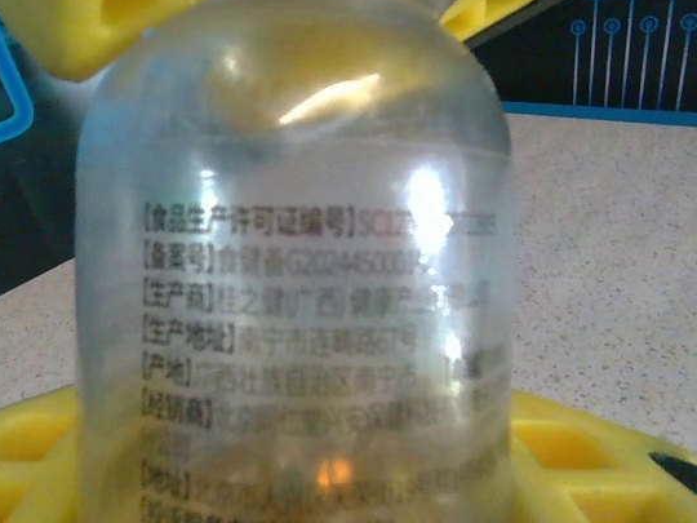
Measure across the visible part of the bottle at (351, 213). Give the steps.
Physical span ≈ 5.0 cm
Edge pixels: (78, 213), (510, 213)
Span in pixels = 510 − 78 = 432 px
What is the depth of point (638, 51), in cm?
56.8
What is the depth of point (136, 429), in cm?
4.8
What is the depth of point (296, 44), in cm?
5.0
